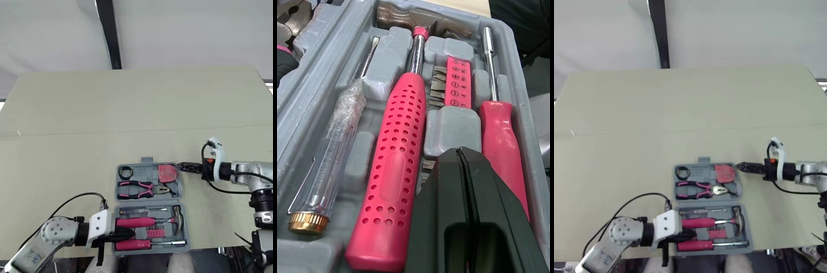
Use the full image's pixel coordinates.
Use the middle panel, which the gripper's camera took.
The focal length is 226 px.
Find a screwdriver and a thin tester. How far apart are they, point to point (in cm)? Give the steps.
Screwdriver: at (501, 143), depth ~ 11.2 cm
Thin tester: at (330, 154), depth ~ 9.6 cm
Gap in the image plane ~ 7.7 cm
Depth gap = 11.2 - 9.6 = 1.6 cm
Total distance = sqrt(gap in the image plane**2 + depth gap**2) = sqrt(7.7**2 + 1.6**2) = 7.9 cm
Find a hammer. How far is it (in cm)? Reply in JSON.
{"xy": [396, 171], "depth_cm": 9.1}
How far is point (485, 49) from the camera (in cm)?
17.0
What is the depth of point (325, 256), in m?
0.074
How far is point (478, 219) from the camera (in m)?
0.058
